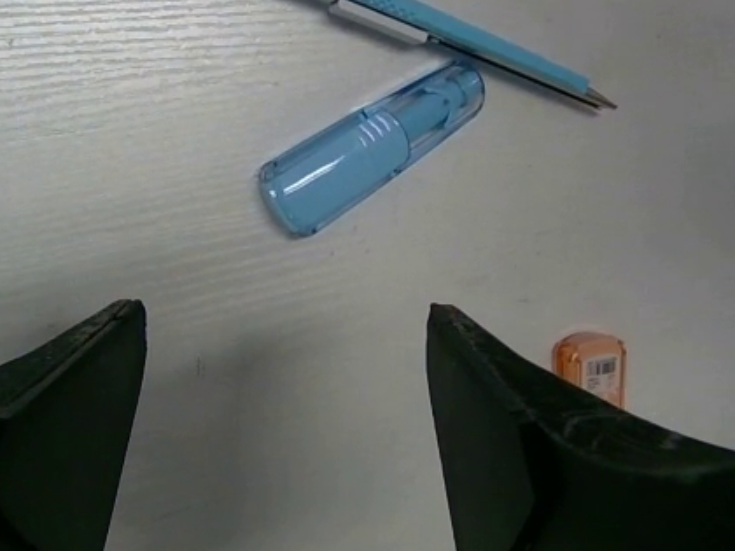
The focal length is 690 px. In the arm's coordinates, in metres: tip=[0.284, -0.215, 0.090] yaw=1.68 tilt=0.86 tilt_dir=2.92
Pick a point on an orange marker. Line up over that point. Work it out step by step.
Orange marker: pixel (590, 361)
Going straight down, the gripper lands at: (209, 273)
Gap right in the image ≈ 0.143 m
Gap up in the image ≈ -0.039 m
Image right, in the arm's axes = (cos(yaw), sin(yaw)) = (cos(1.68), sin(1.68)) = (-0.109, 0.994)
Image up, in the arm's axes = (-sin(yaw), cos(yaw)) = (-0.994, -0.109)
Move = gap right × image right + gap up × image up = 0.143 × (-0.109, 0.994) + (-0.039) × (-0.994, -0.109) = (0.023, 0.146) m
Goal = tip + move = (0.284, -0.215) + (0.023, 0.146) = (0.307, -0.069) m
Distance to move = √(0.023² + 0.146²) = 0.148 m
Lined up already (within 0.02 m)? 0.148 ≥ 0.02, so no
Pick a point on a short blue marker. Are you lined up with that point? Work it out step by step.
Short blue marker: pixel (370, 147)
Going straight down, the gripper lands at: (209, 273)
Gap right in the image ≈ 0.050 m
Gap up in the image ≈ 0.040 m
Image right, in the arm's axes = (cos(yaw), sin(yaw)) = (cos(1.68), sin(1.68)) = (-0.109, 0.994)
Image up, in the arm's axes = (-sin(yaw), cos(yaw)) = (-0.994, -0.109)
Move = gap right × image right + gap up × image up = 0.050 × (-0.109, 0.994) + 0.040 × (-0.994, -0.109) = (-0.045, 0.045) m
Goal = tip + move = (0.284, -0.215) + (-0.045, 0.045) = (0.239, -0.170) m
Distance to move = √((-0.045)² + 0.045²) = 0.064 m
Lined up (within 0.02 m)? 0.064 ≥ 0.02, so no
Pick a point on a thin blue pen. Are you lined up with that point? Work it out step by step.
Thin blue pen: pixel (426, 21)
Going straight down, the gripper lands at: (209, 273)
Gap right in the image ≈ 0.067 m
Gap up in the image ≈ 0.080 m
Image right, in the arm's axes = (cos(yaw), sin(yaw)) = (cos(1.68), sin(1.68)) = (-0.109, 0.994)
Image up, in the arm's axes = (-sin(yaw), cos(yaw)) = (-0.994, -0.109)
Move = gap right × image right + gap up × image up = 0.067 × (-0.109, 0.994) + 0.080 × (-0.994, -0.109) = (-0.087, 0.058) m
Goal = tip + move = (0.284, -0.215) + (-0.087, 0.058) = (0.197, -0.157) m
Distance to move = √((-0.087)² + 0.058²) = 0.105 m
Lined up (within 0.02 m)? 0.105 ≥ 0.02, so no
